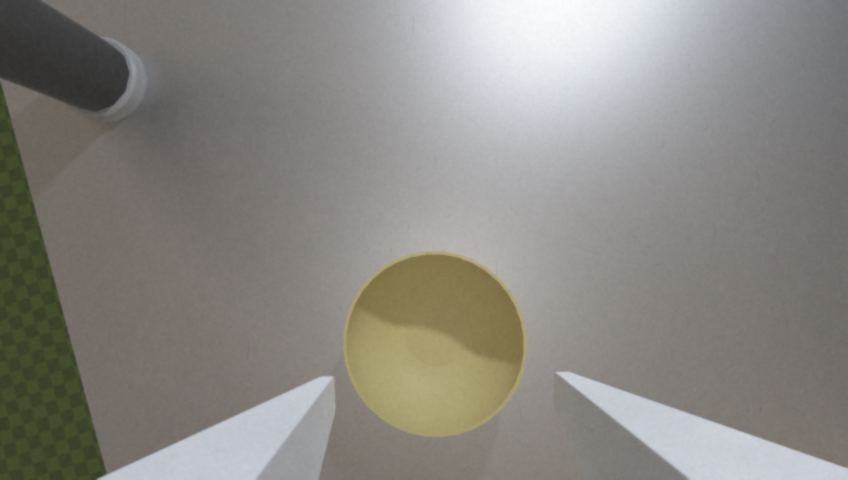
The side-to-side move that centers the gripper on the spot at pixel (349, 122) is 8.1 centimetres left.
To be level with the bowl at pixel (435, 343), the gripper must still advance 33.8 centimetres.
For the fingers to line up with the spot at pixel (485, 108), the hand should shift 6.4 centimetres right.
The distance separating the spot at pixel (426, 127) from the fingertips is 40.0 centimetres.
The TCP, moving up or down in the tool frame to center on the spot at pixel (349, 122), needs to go 12.0 centimetres up.
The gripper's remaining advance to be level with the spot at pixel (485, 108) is 38.2 centimetres.
